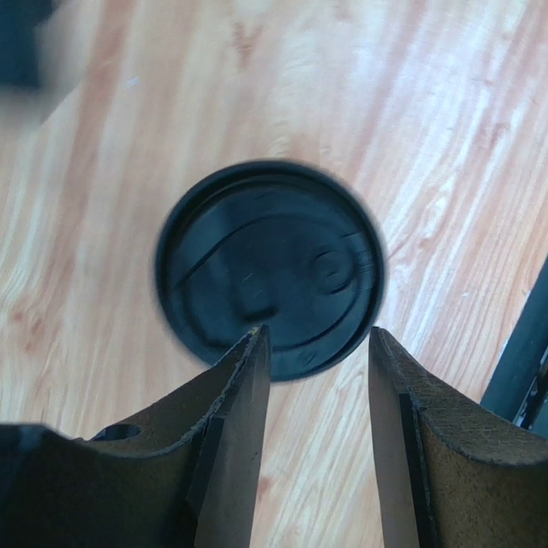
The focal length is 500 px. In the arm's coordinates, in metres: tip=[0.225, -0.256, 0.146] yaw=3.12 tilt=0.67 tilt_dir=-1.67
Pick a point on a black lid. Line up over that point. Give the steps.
Black lid: at (269, 252)
Where the gripper would land: (314, 311)
Error right in the picture: about -0.016 m
Error up in the picture: about 0.022 m
Picture right, in the arm's axes = (cos(yaw), sin(yaw)) = (cos(3.12), sin(3.12)) = (-1.000, 0.022)
Picture up, in the arm's axes = (-sin(yaw), cos(yaw)) = (-0.022, -1.000)
Move = error right * picture right + error up * picture up = -0.016 * (-1.000, 0.022) + 0.022 * (-0.022, -1.000) = (0.016, -0.022) m
Target = tip + move = (0.225, -0.256) + (0.016, -0.022) = (0.241, -0.278) m
Length of the move = sqrt(0.016^2 + (-0.022)^2) = 0.027 m
Lined up to begin with (within 0.02 m)? 0.027 >= 0.02, so no
